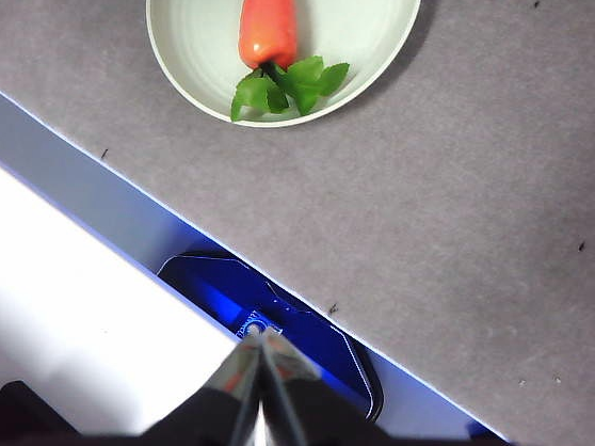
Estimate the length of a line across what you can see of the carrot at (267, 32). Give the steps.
Physical size ≈ 3.8 cm
Edges: (240, 32), (295, 32)
Apparent size = 295 - 240 = 55 px
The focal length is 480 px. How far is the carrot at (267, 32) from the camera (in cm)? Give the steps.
Distance = focal length × physical size / apparent size = 480 × 3.8 / 55 = 33.2 cm
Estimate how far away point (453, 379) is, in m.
0.321
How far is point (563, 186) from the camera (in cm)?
31.6
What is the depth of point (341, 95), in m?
0.335
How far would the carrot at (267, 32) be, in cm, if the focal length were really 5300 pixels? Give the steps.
Distance = focal length × physical size / apparent size = 5300 × 3.8 / 55 = 366.2 cm
